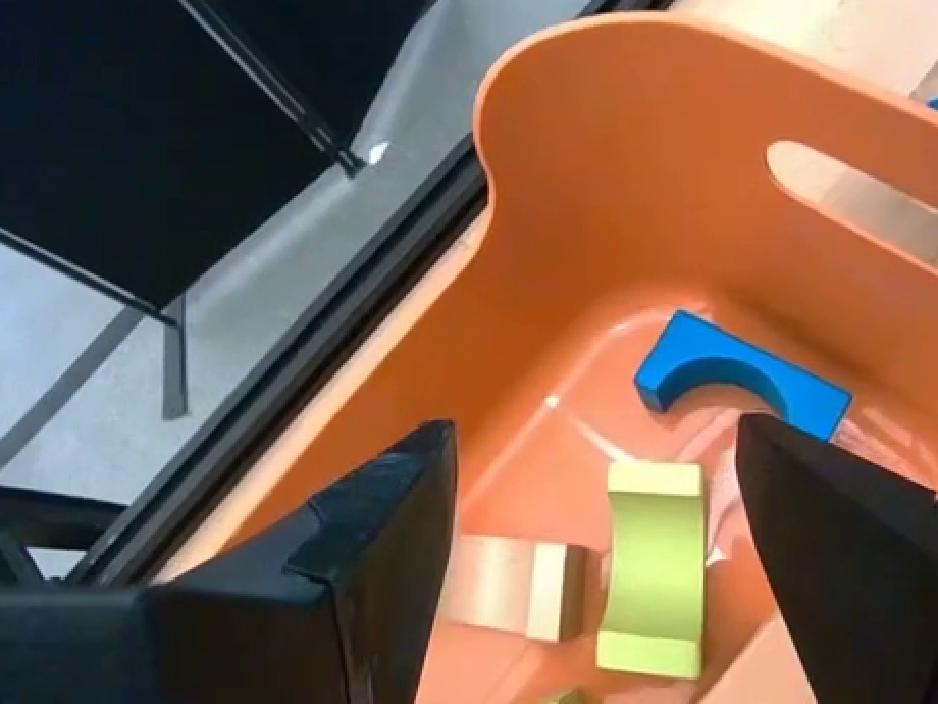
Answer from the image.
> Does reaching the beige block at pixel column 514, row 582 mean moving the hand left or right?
Left.
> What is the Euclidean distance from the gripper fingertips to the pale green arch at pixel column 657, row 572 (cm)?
10.9 cm.
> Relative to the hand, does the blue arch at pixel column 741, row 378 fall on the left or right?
Right.
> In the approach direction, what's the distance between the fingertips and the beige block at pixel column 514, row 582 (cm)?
7.4 cm.
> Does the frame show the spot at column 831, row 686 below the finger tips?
Yes.
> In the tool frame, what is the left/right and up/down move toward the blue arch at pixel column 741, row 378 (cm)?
Right 5.9 cm and down 3.0 cm.
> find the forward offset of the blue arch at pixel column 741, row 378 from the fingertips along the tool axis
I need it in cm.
10.4 cm.
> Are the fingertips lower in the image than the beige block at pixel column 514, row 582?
No.
